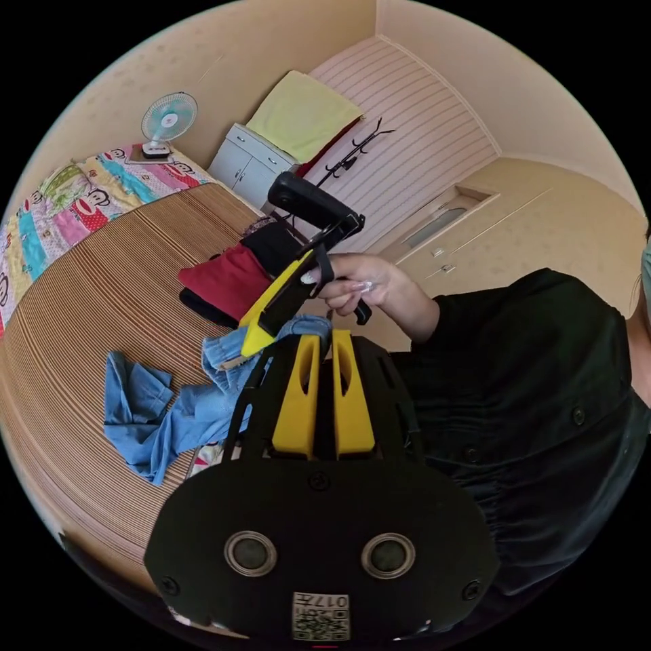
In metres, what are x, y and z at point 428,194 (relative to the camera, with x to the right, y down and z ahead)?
(1.105, -1.540, 1.625)

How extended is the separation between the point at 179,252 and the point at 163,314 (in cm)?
23.4

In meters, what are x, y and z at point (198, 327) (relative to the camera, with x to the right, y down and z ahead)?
(-0.337, -0.012, 0.424)

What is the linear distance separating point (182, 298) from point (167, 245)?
0.226m

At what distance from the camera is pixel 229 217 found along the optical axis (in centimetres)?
69.0

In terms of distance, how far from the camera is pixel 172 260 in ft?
1.424

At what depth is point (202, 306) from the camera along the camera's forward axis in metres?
0.430

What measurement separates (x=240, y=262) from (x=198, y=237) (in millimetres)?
269

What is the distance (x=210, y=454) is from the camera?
0.312m

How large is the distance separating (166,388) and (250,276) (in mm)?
349

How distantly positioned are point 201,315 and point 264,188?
5.166 ft

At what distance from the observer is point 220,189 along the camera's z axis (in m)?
0.727

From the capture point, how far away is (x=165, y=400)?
0.970 ft

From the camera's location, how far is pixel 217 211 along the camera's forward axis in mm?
653

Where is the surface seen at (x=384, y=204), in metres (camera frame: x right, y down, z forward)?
(0.613, -1.425, 1.797)

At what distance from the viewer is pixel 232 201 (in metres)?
0.755

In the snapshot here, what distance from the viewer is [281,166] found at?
4.025ft
